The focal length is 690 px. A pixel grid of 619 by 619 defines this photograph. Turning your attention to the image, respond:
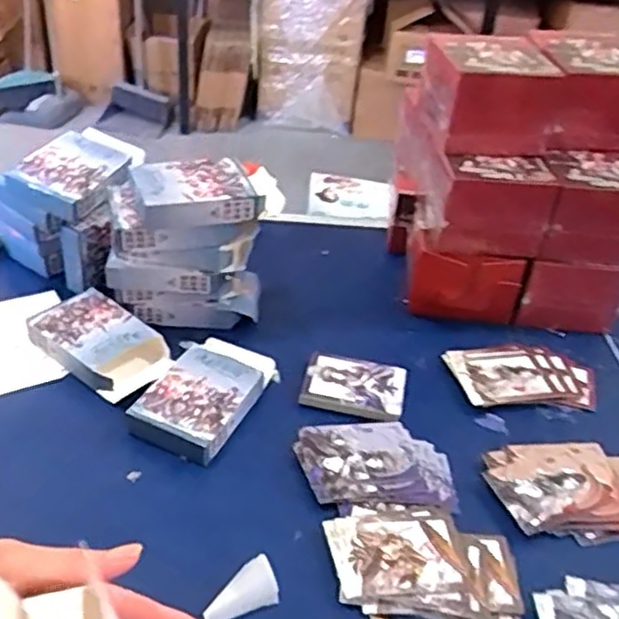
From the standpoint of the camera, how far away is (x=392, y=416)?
61.4 centimetres

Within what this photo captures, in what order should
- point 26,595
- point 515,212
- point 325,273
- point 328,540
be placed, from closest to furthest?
point 26,595, point 328,540, point 515,212, point 325,273

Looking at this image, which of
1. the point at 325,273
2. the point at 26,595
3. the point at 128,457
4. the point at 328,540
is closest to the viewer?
the point at 26,595

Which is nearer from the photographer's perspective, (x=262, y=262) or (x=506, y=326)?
(x=506, y=326)

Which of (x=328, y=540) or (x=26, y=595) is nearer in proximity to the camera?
(x=26, y=595)

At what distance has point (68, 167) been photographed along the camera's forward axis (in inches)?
27.34

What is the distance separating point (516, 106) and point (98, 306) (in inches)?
18.95

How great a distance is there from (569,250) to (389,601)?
416mm

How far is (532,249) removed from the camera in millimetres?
719

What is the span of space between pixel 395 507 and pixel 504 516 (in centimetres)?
8.9

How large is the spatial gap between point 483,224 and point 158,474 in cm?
40.5

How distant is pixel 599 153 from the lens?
0.740 meters

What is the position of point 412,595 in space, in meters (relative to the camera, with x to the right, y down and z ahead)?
(0.071, 0.197, 0.474)

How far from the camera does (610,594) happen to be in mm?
489

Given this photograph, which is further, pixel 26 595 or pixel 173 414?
pixel 173 414

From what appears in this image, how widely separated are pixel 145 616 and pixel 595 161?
2.014ft

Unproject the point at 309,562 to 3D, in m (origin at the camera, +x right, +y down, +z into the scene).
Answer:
(0.000, 0.182, 0.497)

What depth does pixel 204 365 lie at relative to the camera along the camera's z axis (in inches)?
24.42

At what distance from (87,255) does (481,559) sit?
0.471 meters

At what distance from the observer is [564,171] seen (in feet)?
2.359

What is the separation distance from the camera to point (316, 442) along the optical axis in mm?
578

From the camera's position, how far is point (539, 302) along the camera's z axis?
2.451ft

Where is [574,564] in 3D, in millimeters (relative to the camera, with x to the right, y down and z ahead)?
(201, 193, 519)
